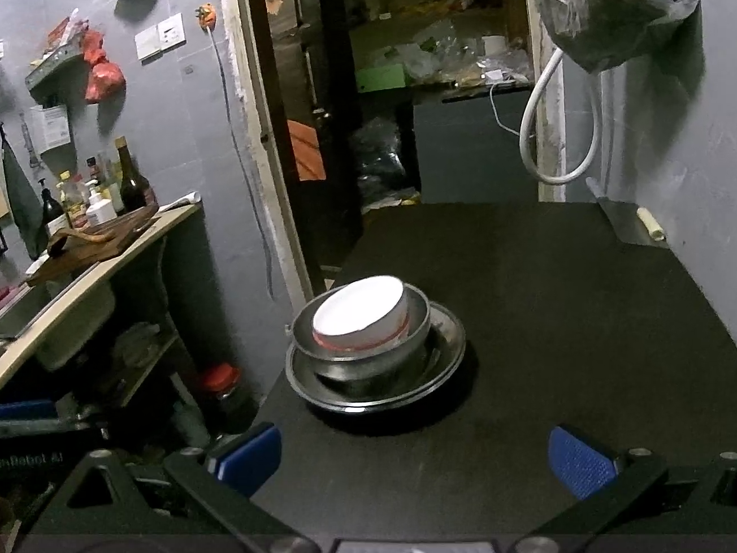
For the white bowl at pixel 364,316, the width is 8.4 centimetres.
